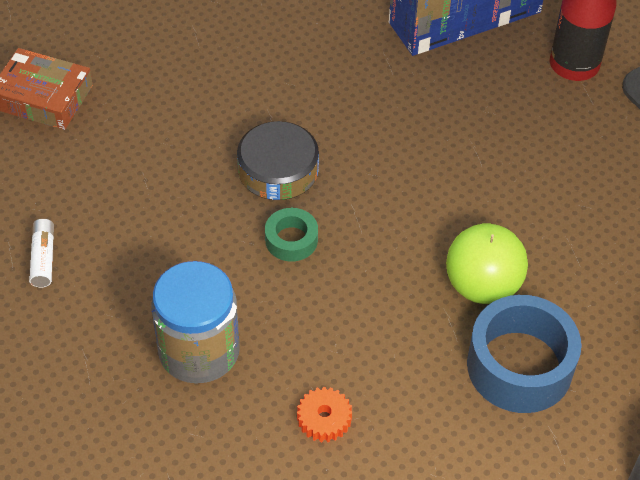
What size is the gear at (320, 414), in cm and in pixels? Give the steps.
Real size ≈ 4.9 cm
Opposite edges: (297, 414), (351, 414)
Size in pixels = 351 - 297 = 54 px
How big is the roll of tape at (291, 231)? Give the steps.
Real size ≈ 5.7 cm
Opposite edges: (291, 208), (291, 261)
Size in pixels = 261 - 208 = 53 px
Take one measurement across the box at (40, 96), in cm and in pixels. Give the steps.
Real size ≈ 7.5 cm
Opposite edges: (34, 120), (52, 57)
Size in pixels = √((52 - 34)² + (120 - 57)²) = 66 px
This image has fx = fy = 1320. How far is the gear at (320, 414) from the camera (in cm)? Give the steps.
Depth = focal length × real size / size in pixels = 1320 × 4.9 / 54 = 119.8 cm
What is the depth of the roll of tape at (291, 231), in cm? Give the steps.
Depth = focal length × real size / size in pixels = 1320 × 5.7 / 53 = 142.0 cm
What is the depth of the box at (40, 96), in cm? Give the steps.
Depth = focal length × real size / size in pixels = 1320 × 7.5 / 66 = 150.0 cm
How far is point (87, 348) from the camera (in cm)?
126.3
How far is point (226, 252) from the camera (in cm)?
133.2
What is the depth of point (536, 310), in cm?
124.4
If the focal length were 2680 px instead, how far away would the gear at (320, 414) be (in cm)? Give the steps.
Depth = focal length × real size / size in pixels = 2680 × 4.9 / 54 = 243.2 cm
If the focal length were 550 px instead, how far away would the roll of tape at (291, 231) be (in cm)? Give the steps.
Depth = focal length × real size / size in pixels = 550 × 5.7 / 53 = 59.2 cm
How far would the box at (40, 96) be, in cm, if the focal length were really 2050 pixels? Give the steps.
Depth = focal length × real size / size in pixels = 2050 × 7.5 / 66 = 233.0 cm
